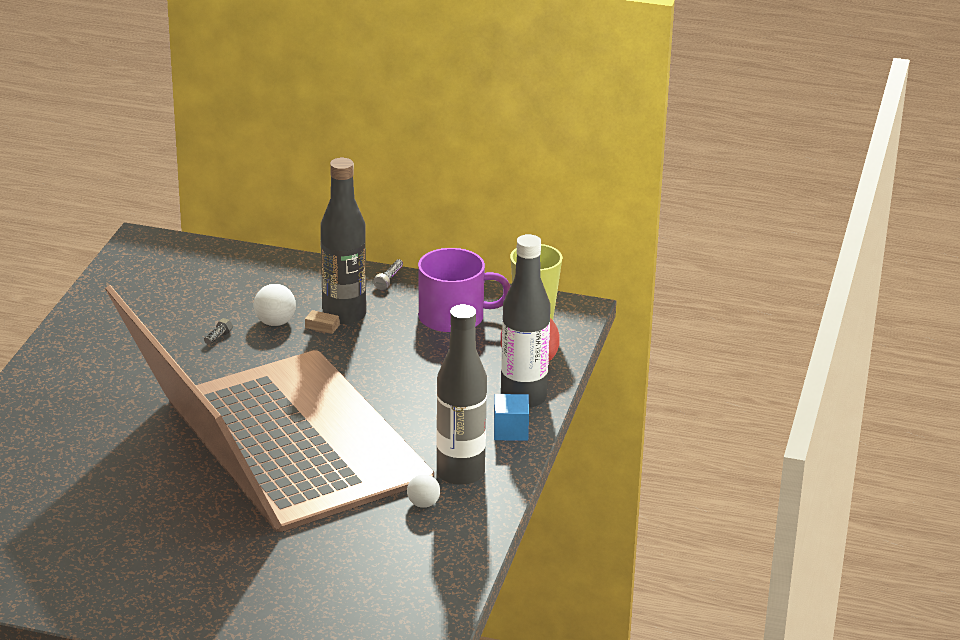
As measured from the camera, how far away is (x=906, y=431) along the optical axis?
434.7 cm

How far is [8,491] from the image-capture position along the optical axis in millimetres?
2724

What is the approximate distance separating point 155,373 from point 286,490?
0.252 metres

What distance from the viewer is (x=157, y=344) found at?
2651mm

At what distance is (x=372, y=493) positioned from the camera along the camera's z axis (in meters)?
2.714

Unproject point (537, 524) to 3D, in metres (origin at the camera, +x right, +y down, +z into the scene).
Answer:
(0.093, 0.332, 3.658)

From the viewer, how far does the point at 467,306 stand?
2.663 m

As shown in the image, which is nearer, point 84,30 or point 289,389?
point 289,389

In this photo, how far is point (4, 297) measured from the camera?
4698mm

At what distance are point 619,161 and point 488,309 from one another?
0.338 metres

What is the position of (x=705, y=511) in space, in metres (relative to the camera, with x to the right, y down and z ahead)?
(0.412, 0.350, 4.121)

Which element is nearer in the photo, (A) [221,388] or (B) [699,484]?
(A) [221,388]

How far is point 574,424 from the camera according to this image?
3535 millimetres

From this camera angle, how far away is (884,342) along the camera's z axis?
4.613 meters

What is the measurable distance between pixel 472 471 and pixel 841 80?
312.2 centimetres

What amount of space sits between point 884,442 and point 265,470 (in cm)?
187.8

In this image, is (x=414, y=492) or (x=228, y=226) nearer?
(x=414, y=492)
